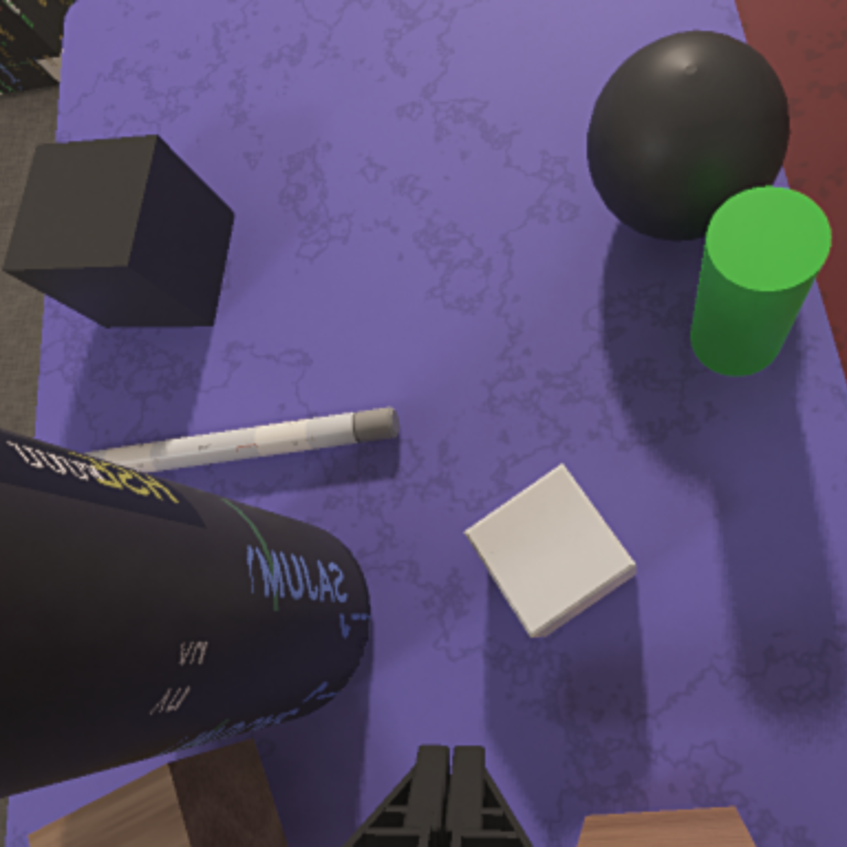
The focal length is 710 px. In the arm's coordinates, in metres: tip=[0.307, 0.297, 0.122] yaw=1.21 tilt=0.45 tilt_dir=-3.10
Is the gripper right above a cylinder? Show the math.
Cylinder: at (755, 276)
Spot straight below the gripper: (480, 748)
Gap right in the picture ≈ 0.067 m
Gap up in the picture ≈ 0.098 m
Picture right, in the arm's axes = (cos(yaw), sin(yaw)) = (cos(1.21), sin(1.21)) = (0.353, 0.936)
Picture up, in the arm's axes = (-sin(yaw), cos(yaw)) = (-0.936, 0.353)
Move = gap right × picture right + gap up × picture up = 0.067 × (0.353, 0.936) + 0.098 × (-0.936, 0.353) = (-0.068, 0.097) m
Target = tip + move = (0.307, 0.297) + (-0.068, 0.097) = (0.239, 0.394) m
Length of the move = √((-0.068)² + 0.097²) = 0.118 m
Lined up (within 0.02 m)? 0.118 ≥ 0.02, so no
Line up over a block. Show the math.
Block: at (550, 552)
Spot straight below the gripper: (480, 748)
Gap right in the picture ≈ 0.021 m
Gap up in the picture ≈ 0.045 m
Picture right, in the arm's axes = (cos(yaw), sin(yaw)) = (cos(1.21), sin(1.21)) = (0.353, 0.936)
Picture up, in the arm's axes = (-sin(yaw), cos(yaw)) = (-0.936, 0.353)
Move = gap right × picture right + gap up × picture up = 0.021 × (0.353, 0.936) + 0.045 × (-0.936, 0.353) = (-0.035, 0.036) m
Target = tip + move = (0.307, 0.297) + (-0.035, 0.036) = (0.272, 0.333) m
Length of the move = √((-0.035)² + 0.036²) = 0.050 m
Lined up already (within 0.02 m)? 0.050 ≥ 0.02, so no
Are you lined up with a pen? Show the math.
Pen: at (256, 442)
Spot straight below the gripper: (480, 748)
Gap right in the picture ≈ -0.065 m
Gap up in the picture ≈ 0.080 m
Picture right, in the arm's axes = (cos(yaw), sin(yaw)) = (cos(1.21), sin(1.21)) = (0.353, 0.936)
Picture up, in the arm's axes = (-sin(yaw), cos(yaw)) = (-0.936, 0.353)
Move = gap right × picture right + gap up × picture up = -0.065 × (0.353, 0.936) + 0.080 × (-0.936, 0.353) = (-0.098, -0.033) m
Target = tip + move = (0.307, 0.297) + (-0.098, -0.033) = (0.209, 0.264) m
Length of the move = √((-0.098)² + (-0.033)²) = 0.103 m
Lined up (within 0.02 m)? 0.103 ≥ 0.02, so no
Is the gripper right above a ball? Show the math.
Ball: at (687, 133)
Spot straight below the gripper: (480, 748)
Gap right in the picture ≈ 0.056 m
Gap up in the picture ≈ 0.138 m
Picture right, in the arm's axes = (cos(yaw), sin(yaw)) = (cos(1.21), sin(1.21)) = (0.353, 0.936)
Picture up, in the arm's axes = (-sin(yaw), cos(yaw)) = (-0.936, 0.353)
Move = gap right × picture right + gap up × picture up = 0.056 × (0.353, 0.936) + 0.138 × (-0.936, 0.353) = (-0.109, 0.101) m
Target = tip + move = (0.307, 0.297) + (-0.109, 0.101) = (0.198, 0.398) m
Length of the move = √((-0.109)² + 0.101²) = 0.149 m
Lined up (within 0.02 m)? 0.149 ≥ 0.02, so no
